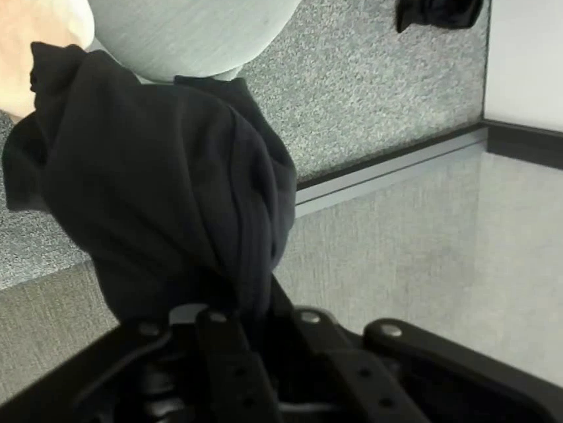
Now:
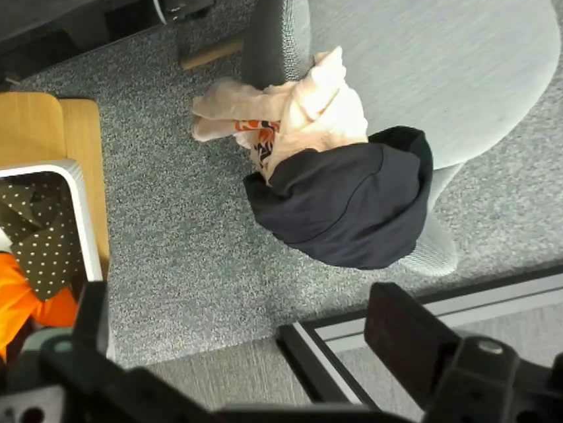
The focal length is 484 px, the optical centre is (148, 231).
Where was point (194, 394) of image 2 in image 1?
[31, 320]
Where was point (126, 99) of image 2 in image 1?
out of view
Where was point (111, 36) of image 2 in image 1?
out of view
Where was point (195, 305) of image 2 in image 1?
[21, 232]
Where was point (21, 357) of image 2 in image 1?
on the gripper
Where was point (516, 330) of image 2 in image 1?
[317, 227]
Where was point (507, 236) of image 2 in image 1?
[306, 143]
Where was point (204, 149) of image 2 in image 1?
hidden
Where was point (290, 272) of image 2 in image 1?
hidden
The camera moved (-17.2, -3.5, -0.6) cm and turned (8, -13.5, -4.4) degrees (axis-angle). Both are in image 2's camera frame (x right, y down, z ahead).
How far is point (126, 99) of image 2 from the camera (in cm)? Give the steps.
In image 1: out of view, so can't triangulate
Depth by eye ≈ 126.7 cm
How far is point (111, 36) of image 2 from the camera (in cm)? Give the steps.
In image 1: out of view, so can't triangulate
Depth by eye ≈ 115.8 cm
